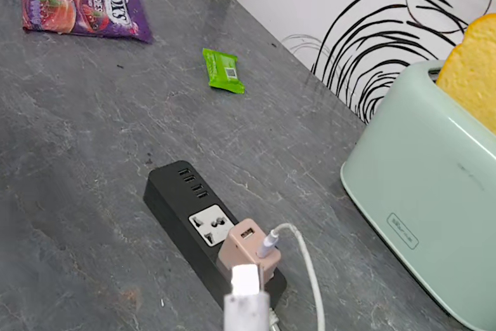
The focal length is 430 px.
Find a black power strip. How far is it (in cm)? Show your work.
Position in the image: (193, 214)
Edge pixels: (176, 246), (227, 208)
Size in the image = √((227 − 176)² + (246 − 208)²) = 64 px
Real size ≈ 5.7 cm
Depth = focal length × real size / size in the image = 430 × 5.7 / 64 = 38.3 cm
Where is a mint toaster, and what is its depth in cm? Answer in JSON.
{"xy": [489, 220], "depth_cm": 36.9}
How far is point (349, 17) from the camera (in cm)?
68.9
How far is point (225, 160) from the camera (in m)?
0.50
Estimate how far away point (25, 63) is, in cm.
51.0
